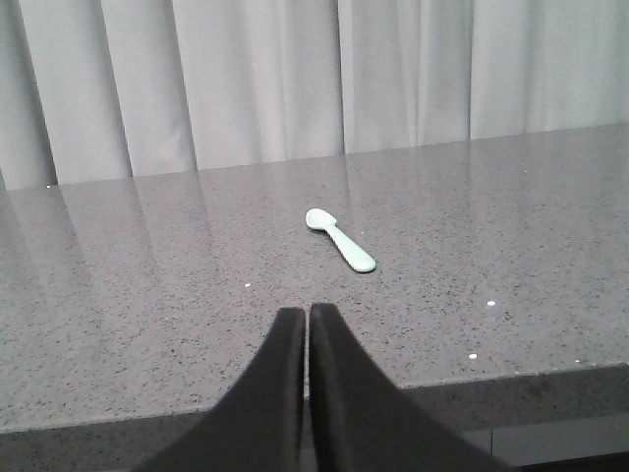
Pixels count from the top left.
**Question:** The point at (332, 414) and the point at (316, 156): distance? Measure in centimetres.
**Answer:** Around 83.5 cm, point to point.

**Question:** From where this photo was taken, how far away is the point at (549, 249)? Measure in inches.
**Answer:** Depth: 17.4 in.

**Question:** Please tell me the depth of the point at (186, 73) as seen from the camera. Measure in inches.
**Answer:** Maybe 33.1 in.

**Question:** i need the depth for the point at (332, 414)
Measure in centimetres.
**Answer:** Its depth is about 7.8 cm.

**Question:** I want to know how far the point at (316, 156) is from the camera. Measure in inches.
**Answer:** That's 35.5 in.

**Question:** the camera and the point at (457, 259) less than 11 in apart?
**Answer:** Nope

